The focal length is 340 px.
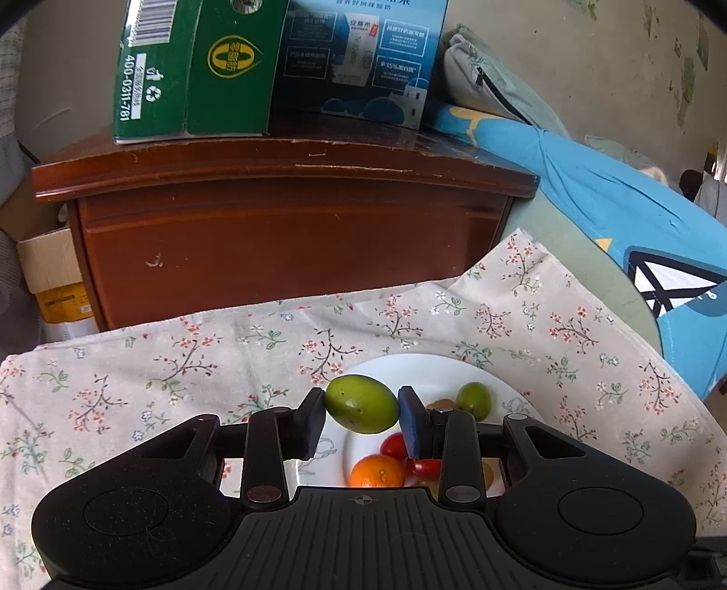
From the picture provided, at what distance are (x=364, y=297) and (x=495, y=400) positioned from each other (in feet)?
0.553

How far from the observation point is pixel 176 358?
0.250 metres

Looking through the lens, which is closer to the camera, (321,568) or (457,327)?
(321,568)

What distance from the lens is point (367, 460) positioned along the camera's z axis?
19.0 centimetres

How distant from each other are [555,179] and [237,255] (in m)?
0.343

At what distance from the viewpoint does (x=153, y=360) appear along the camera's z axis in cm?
24.2

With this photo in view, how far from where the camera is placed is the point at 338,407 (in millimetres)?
137

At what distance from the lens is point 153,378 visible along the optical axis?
22.9cm

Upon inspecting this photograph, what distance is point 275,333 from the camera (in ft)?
0.945

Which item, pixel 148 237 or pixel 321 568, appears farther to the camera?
pixel 148 237

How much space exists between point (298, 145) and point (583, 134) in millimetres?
1036

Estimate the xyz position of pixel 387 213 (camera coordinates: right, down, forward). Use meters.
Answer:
(0.021, -0.093, 0.305)

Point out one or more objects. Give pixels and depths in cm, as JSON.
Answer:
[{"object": "green fruit", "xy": [361, 404], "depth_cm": 13.6}]

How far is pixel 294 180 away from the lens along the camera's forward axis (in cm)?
24.4

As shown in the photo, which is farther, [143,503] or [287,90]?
[287,90]

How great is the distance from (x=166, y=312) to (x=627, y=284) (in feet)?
1.435

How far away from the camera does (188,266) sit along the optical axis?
0.830 ft

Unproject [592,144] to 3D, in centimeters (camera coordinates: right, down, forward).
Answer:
(67.4, -50.3, 74.7)
